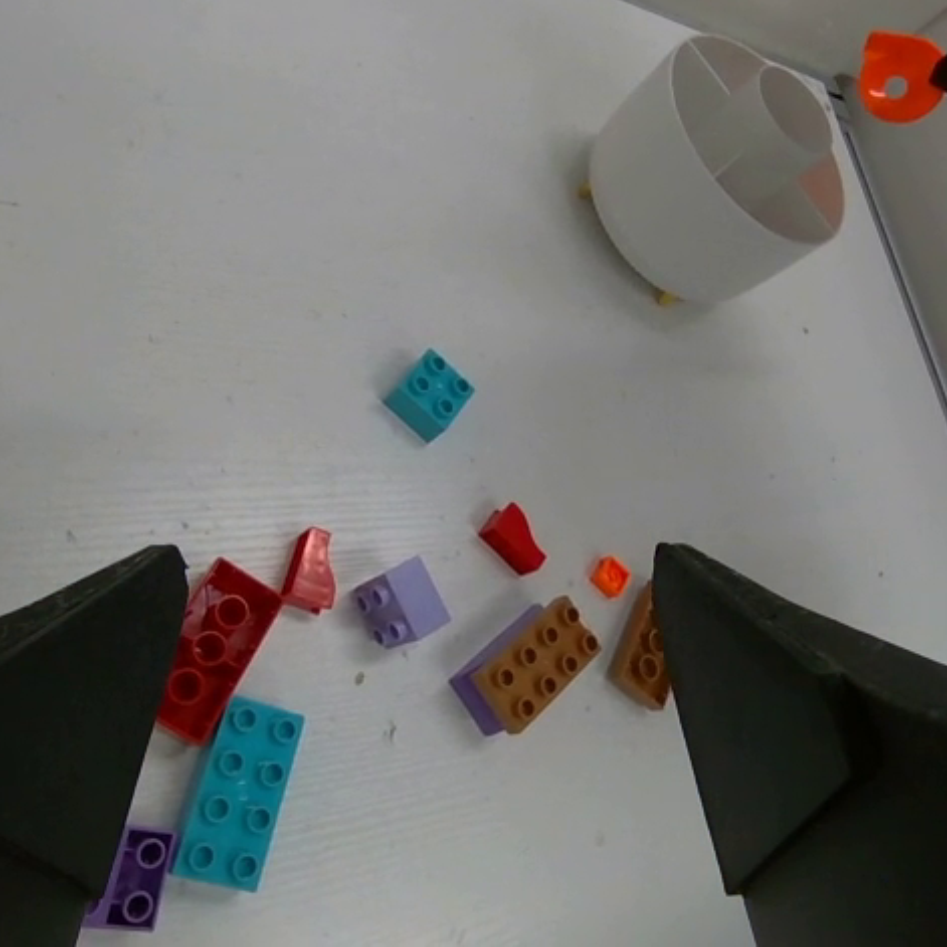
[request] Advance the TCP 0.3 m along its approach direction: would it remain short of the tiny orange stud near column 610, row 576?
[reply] No
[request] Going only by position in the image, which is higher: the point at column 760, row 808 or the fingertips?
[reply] In the image, the fingertips appear higher than the point at column 760, row 808.
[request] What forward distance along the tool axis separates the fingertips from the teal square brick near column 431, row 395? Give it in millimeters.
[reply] Approx. 192 mm.
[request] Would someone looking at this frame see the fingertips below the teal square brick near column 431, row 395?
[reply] Yes.
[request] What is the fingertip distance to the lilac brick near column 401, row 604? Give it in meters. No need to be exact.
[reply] Approximately 0.18 m.
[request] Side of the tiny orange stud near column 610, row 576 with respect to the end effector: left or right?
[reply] That's right.
